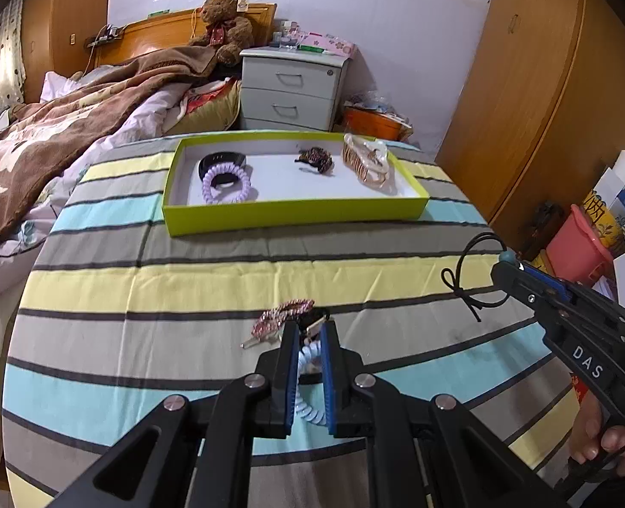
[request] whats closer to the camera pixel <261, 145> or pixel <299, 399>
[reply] pixel <299, 399>
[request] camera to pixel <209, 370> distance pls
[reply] 15.2 centimeters
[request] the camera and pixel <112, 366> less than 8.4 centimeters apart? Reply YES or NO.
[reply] NO
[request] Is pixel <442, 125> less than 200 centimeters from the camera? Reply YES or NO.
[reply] YES
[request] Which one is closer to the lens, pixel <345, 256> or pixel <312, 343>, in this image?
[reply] pixel <312, 343>
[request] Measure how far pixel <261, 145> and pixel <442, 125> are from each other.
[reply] 135.5 centimeters
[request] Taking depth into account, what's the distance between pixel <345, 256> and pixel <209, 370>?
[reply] 15.0 centimeters
